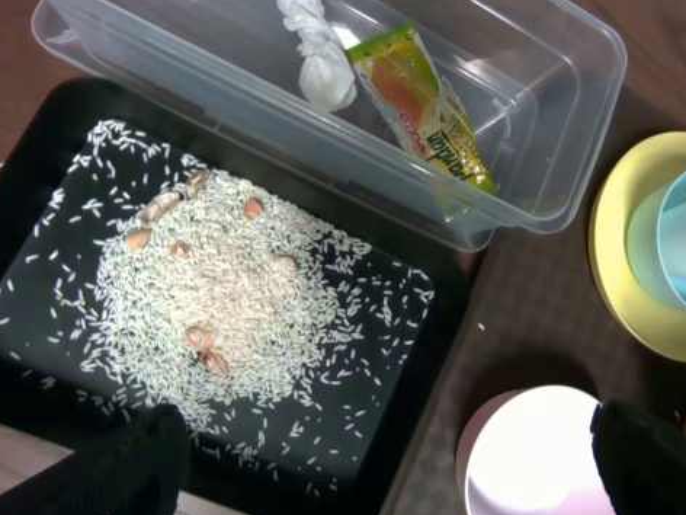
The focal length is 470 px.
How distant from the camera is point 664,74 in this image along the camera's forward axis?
1.264ft

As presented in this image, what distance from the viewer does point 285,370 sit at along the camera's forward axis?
1.033 feet

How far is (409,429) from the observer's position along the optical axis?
0.30 metres

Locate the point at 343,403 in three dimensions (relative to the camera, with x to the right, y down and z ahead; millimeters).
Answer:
(1, 98, 318)

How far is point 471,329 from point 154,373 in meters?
0.21

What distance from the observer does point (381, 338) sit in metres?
0.33

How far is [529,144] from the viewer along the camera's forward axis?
32.9 centimetres

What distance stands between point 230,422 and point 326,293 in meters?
0.10

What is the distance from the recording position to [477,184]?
327mm

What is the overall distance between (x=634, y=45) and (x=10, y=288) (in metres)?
0.50

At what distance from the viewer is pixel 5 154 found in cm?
30.3

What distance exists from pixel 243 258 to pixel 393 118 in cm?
13.9

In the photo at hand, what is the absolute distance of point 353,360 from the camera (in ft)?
1.05

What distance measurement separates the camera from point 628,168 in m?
0.36

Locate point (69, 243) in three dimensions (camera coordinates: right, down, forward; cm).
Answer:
(-16.6, -0.8, 30.3)

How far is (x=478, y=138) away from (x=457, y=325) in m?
0.14

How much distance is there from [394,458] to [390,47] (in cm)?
27.3

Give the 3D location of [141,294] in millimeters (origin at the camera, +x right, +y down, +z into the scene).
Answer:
(-124, 23, 306)

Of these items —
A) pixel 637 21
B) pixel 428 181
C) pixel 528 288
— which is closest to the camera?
pixel 428 181

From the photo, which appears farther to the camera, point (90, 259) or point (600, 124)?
point (90, 259)

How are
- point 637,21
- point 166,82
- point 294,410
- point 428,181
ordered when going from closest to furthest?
point 428,181 < point 166,82 < point 294,410 < point 637,21

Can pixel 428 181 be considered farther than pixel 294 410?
No

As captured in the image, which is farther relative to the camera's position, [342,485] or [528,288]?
[528,288]
